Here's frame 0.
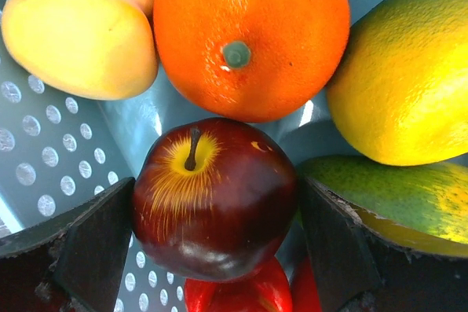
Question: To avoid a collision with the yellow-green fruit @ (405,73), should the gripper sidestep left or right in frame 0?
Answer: left

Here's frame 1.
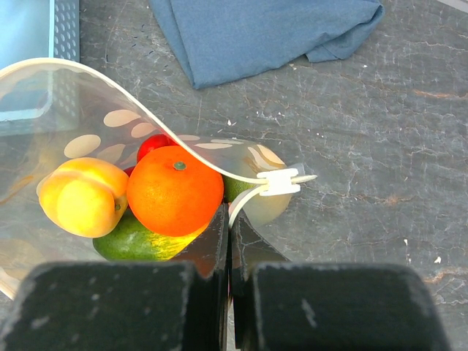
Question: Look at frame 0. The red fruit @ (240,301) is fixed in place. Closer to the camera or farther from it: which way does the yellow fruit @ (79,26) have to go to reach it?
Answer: farther

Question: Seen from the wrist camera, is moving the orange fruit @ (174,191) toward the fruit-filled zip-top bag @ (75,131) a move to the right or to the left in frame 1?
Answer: left

